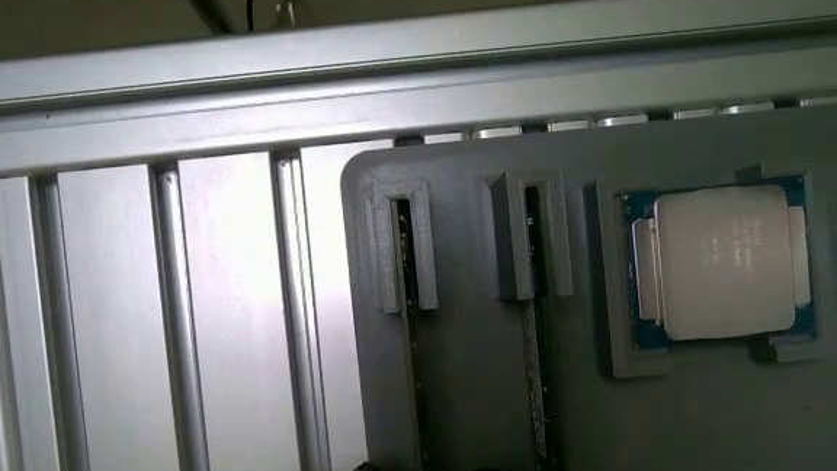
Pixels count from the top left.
How far from the camera would you say the square silver processor chip at (x=722, y=262) is in m? Format: JSON
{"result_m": 0.159}
Check whether the square silver processor chip at (x=722, y=262) measures more than 0.02 m from side to side. Format: JSON
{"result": true}
How far does the ram at (x=413, y=378) lie from the point of view of this shot in m? Format: JSON
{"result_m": 0.164}
